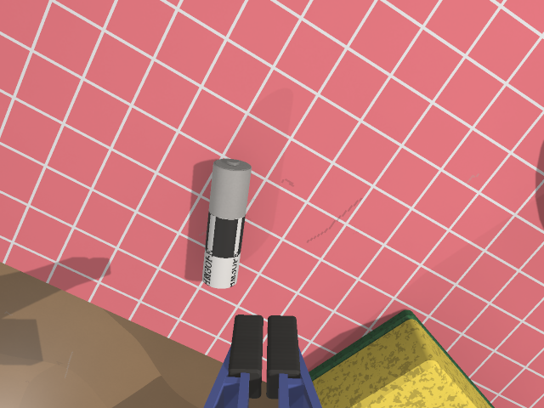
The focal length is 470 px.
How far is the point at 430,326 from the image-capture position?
212 millimetres

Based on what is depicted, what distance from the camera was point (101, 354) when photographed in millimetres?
219

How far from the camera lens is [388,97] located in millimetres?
173

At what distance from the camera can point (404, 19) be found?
0.535 ft

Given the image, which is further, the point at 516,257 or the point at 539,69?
the point at 516,257

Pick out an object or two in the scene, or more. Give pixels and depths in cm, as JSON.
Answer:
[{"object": "battery", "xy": [225, 222], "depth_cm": 17.5}]

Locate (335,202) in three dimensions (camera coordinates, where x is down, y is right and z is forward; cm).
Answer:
(-0.1, 2.5, 18.8)

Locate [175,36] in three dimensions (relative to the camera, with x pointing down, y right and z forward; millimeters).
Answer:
(-59, -34, 164)

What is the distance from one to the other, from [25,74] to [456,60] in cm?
15.5

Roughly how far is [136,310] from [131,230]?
0.039 meters

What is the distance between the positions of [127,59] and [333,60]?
0.073m

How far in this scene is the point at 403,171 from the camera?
0.603 ft

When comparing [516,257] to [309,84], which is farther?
[516,257]

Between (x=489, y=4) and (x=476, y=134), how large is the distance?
0.046m

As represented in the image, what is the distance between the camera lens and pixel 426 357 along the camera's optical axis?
17.8 cm

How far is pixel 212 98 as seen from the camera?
6.79 inches

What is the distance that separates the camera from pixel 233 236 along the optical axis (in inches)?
7.04
